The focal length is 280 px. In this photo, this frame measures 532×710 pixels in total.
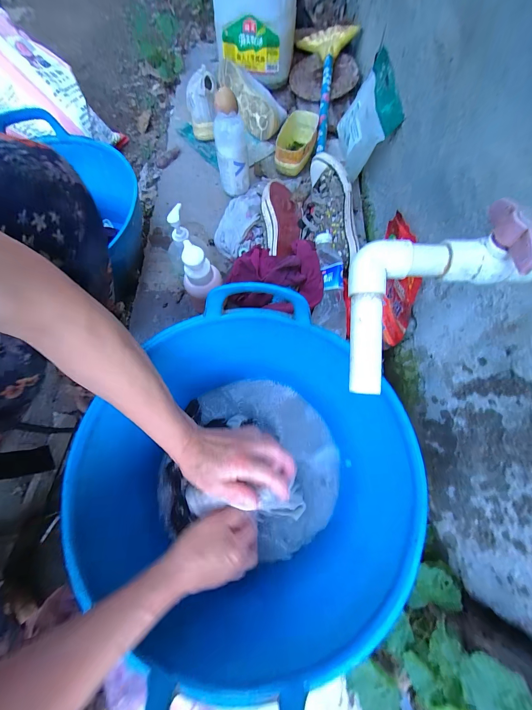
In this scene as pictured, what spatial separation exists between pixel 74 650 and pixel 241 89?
1.022 m

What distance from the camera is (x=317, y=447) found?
47.2cm

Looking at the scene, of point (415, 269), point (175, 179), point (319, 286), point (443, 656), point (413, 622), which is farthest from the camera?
point (175, 179)

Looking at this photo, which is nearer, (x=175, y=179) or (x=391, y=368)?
(x=391, y=368)

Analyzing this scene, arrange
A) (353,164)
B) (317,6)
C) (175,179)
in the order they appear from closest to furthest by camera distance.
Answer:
(353,164) → (175,179) → (317,6)

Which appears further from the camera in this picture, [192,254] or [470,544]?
[192,254]

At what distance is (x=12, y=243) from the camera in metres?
0.198

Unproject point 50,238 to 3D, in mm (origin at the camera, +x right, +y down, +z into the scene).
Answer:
(-192, -104, 254)

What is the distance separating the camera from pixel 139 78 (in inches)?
38.82

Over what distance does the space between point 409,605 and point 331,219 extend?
2.058ft

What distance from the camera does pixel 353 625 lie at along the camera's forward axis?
11.50 inches

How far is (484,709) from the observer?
0.259 m

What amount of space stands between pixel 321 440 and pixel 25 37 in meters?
1.169

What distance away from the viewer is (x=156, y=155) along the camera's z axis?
798 mm

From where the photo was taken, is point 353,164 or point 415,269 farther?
point 353,164

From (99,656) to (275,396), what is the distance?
357mm

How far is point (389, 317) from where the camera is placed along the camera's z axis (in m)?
0.559

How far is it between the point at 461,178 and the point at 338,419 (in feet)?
1.229

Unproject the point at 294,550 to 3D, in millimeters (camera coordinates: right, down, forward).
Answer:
(43, 291, 423)

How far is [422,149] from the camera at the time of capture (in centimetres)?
46.1

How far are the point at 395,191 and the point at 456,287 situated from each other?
31.4cm

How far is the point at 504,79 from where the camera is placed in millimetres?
319

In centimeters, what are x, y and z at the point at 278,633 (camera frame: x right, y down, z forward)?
(1.4, 31.1, 31.7)
